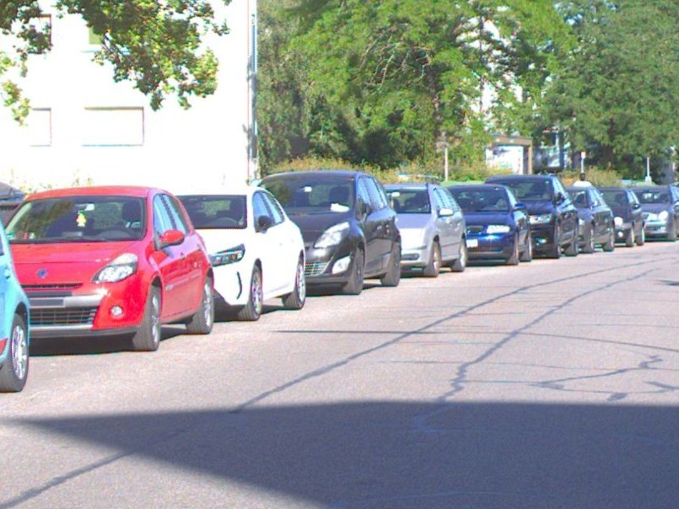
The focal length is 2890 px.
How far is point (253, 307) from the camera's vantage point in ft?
99.7

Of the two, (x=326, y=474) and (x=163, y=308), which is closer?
(x=326, y=474)

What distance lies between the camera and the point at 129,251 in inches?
1013

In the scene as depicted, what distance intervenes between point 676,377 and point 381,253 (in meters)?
15.5

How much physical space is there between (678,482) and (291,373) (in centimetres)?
857

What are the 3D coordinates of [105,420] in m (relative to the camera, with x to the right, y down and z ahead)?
(-1.52, 1.07, 18.93)

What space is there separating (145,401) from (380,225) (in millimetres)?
17145

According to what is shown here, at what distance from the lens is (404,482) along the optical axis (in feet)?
47.2

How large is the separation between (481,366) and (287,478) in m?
8.51

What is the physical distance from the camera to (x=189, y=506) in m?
13.6

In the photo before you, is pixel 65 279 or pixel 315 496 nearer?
pixel 315 496

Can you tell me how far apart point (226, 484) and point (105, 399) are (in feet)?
19.6

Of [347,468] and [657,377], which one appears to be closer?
[347,468]

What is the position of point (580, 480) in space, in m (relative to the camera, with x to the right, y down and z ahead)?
(1.22, 1.14, 14.63)

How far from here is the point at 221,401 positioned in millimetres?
20212

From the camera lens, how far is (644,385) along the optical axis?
69.9 feet

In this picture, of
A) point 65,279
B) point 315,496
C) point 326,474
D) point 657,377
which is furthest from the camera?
point 65,279

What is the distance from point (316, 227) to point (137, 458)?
56.7 feet

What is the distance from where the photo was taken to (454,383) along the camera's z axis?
70.0ft

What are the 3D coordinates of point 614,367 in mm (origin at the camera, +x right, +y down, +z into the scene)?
(2214, 908, 23256)

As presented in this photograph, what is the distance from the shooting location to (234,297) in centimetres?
2832

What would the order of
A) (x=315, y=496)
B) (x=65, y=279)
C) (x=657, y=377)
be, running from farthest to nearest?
(x=65, y=279) > (x=657, y=377) > (x=315, y=496)

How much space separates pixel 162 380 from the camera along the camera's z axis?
73.0ft
